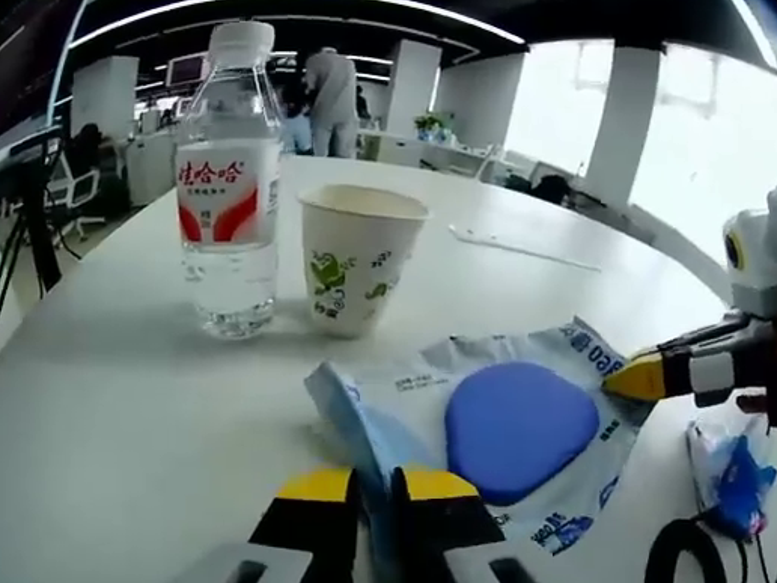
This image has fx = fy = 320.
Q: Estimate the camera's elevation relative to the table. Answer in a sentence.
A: It's 0.128 m up.
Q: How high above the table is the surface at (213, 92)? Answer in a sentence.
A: Its height is 0.141 m.
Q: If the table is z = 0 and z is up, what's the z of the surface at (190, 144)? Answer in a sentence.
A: It's 0.115 m up.
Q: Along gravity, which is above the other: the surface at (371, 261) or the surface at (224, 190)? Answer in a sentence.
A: It's the surface at (224, 190).
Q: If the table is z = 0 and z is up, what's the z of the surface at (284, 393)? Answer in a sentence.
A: It's 0.000 m up.
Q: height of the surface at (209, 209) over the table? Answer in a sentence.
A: Its height is 0.083 m.
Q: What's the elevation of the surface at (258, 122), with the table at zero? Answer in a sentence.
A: It's 0.124 m up.
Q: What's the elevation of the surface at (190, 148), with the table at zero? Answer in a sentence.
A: It's 0.113 m up.
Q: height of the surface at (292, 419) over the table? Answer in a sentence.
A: It's 0.000 m up.
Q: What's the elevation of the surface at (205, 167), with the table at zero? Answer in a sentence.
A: Its height is 0.104 m.
